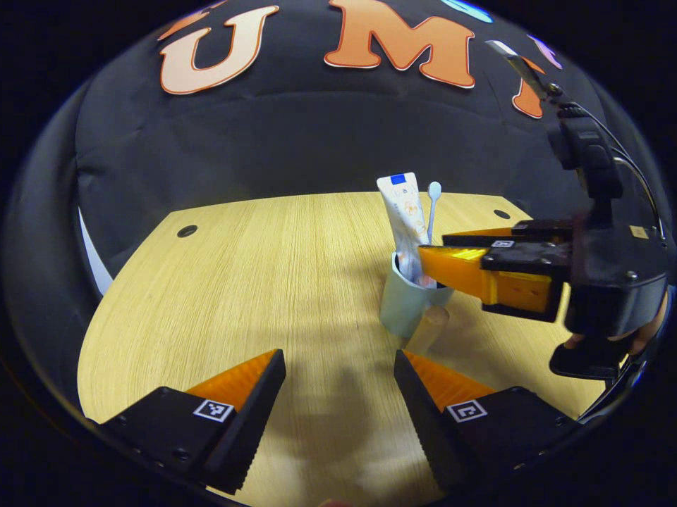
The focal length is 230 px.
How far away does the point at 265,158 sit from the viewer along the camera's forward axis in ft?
1.542

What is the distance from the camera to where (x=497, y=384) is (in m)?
0.174

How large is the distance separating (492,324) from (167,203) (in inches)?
30.14

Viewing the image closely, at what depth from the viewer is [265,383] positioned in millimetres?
102

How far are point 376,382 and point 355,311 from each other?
4.25 inches

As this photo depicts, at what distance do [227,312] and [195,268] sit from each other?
139 millimetres

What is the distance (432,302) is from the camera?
0.621 feet

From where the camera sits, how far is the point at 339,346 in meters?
0.233

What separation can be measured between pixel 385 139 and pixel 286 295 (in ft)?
1.466

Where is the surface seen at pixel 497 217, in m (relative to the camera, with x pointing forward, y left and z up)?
(0.525, -0.456, 0.119)

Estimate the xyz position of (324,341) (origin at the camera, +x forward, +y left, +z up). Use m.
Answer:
(0.240, 0.016, -0.114)

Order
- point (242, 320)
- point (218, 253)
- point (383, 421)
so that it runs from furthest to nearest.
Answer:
1. point (218, 253)
2. point (242, 320)
3. point (383, 421)

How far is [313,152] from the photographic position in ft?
1.563

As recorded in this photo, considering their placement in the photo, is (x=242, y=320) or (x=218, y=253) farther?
(x=218, y=253)

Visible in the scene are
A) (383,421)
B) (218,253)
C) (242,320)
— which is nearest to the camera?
(383,421)

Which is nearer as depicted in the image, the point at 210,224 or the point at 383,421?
the point at 383,421

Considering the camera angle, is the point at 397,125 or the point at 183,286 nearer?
the point at 183,286

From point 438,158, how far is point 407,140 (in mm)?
106

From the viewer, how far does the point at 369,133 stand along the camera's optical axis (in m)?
0.450

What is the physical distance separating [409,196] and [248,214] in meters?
0.419

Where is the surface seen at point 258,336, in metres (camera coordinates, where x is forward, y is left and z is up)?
(0.240, 0.095, -0.112)

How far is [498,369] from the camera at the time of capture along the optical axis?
0.623 feet

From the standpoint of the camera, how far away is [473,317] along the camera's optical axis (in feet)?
0.846
